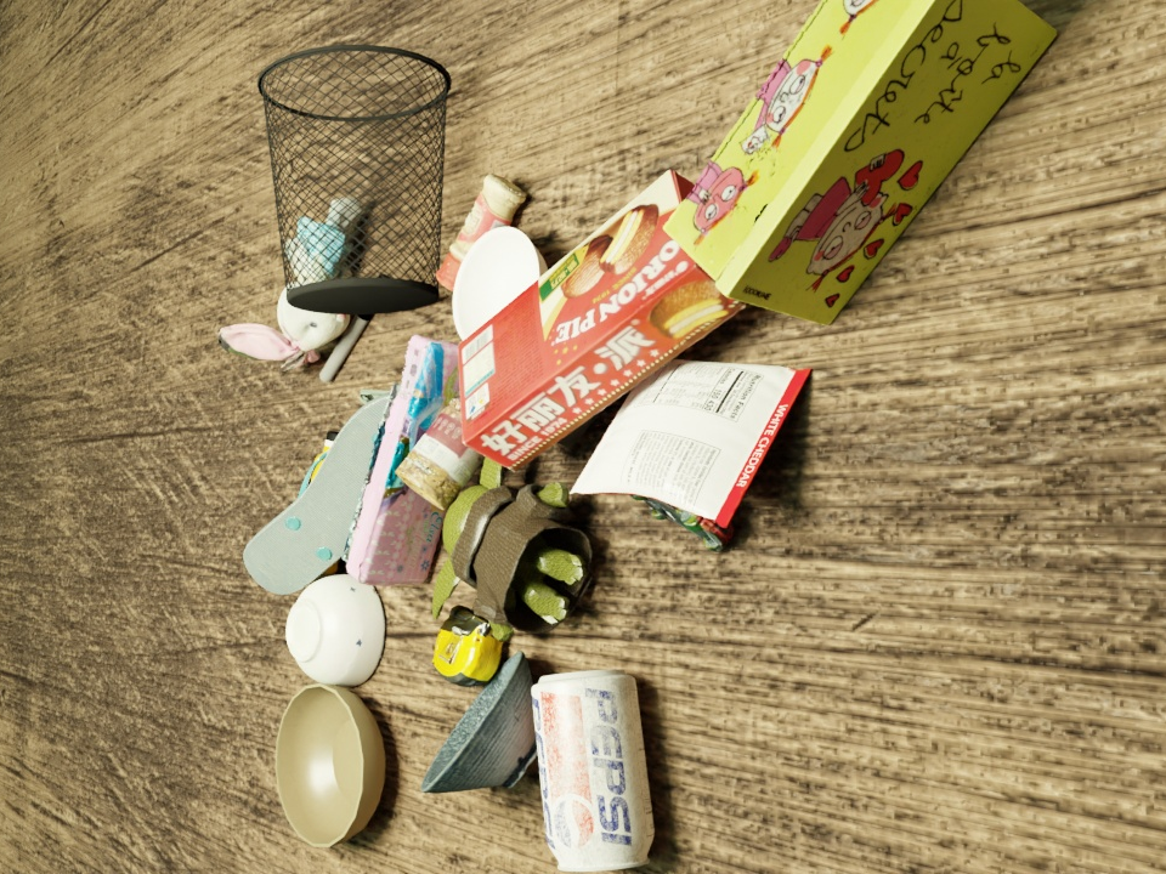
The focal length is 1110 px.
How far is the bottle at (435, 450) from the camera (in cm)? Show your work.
Opposite edges: (458, 399), (400, 478)
Actual size: about 8.5 cm
Size in pixels = sqrt((458 - 400)^2 + (478 - 399)^2) = 98 px
Distance from the camera = focal length * actual size / size in pixels = 1110 * 8.5 / 98 = 96.3 cm
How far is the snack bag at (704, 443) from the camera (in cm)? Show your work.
Opposite edges: (573, 492), (808, 370)
Actual size: about 18.9 cm
Size in pixels = sqrt((808 - 573)^2 + (492 - 370)^2) = 265 px
Distance from the camera = focal length * actual size / size in pixels = 1110 * 18.9 / 265 = 79.2 cm
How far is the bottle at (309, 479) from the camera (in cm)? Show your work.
Opposite edges: (328, 431), (329, 573)
Actual size: about 14.7 cm
Size in pixels = sqrt((329 - 328)^2 + (573 - 431)^2) = 142 px
Distance from the camera = focal length * actual size / size in pixels = 1110 * 14.7 / 142 = 114.9 cm
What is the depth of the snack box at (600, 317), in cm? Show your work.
Opposite edges: (461, 435), (690, 257)
Actual size: about 22.0 cm
Size in pixels = sqrt((690 - 461)^2 + (435 - 257)^2) = 290 px
Distance from the camera = focal length * actual size / size in pixels = 1110 * 22.0 / 290 = 84.2 cm
